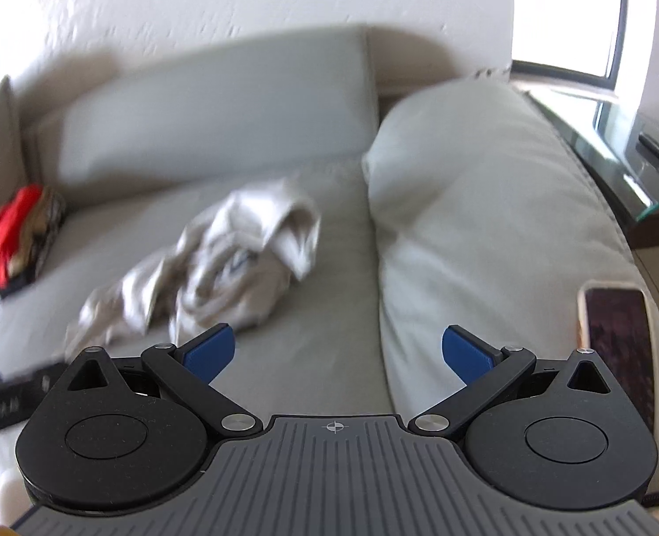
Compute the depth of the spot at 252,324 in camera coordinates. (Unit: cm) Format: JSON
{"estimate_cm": 35.3}
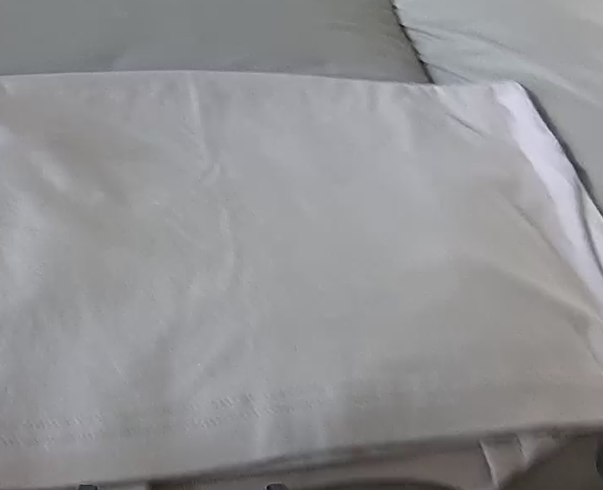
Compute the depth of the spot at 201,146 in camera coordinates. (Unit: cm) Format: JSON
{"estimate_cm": 31.7}
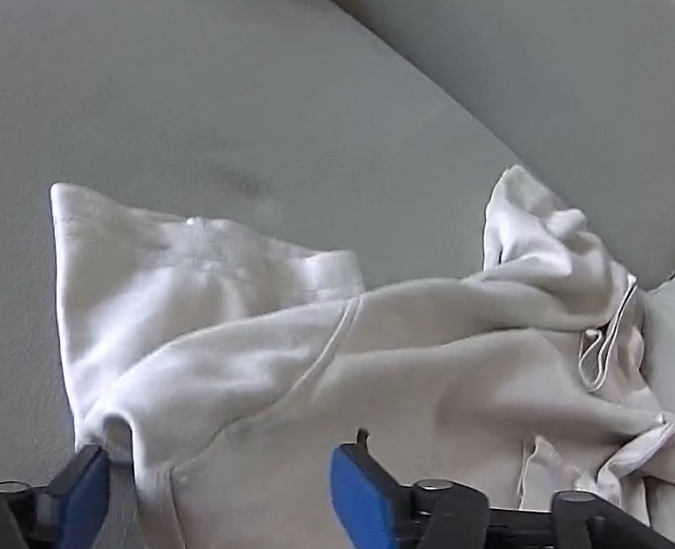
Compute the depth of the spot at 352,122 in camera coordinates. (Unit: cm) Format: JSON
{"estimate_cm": 40.9}
